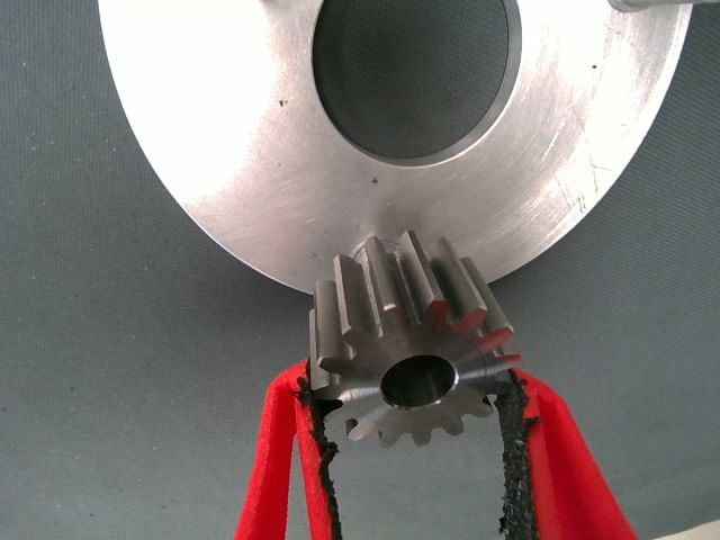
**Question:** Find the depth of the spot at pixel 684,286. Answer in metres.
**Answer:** 0.163 m.

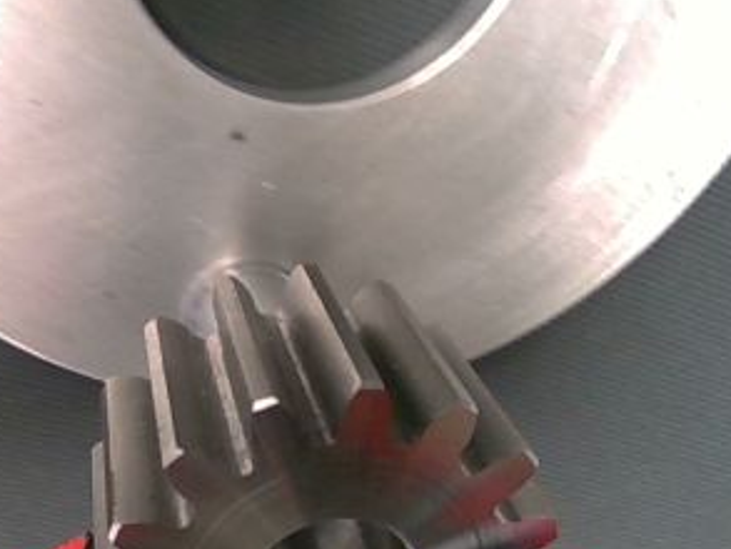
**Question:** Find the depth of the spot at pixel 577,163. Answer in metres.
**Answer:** 0.134 m.

